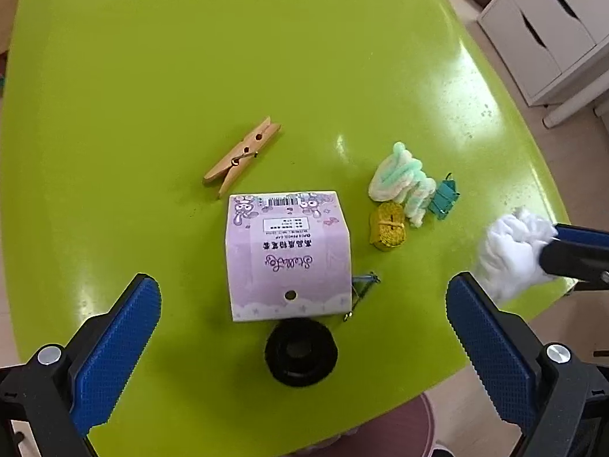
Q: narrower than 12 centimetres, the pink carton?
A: Yes.
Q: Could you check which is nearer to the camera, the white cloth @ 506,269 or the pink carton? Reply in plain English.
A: The white cloth is closest.
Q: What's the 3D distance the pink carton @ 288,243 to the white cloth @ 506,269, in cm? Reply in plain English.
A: Close to 10.7 centimetres.
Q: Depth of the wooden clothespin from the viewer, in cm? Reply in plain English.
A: Close to 20.9 centimetres.
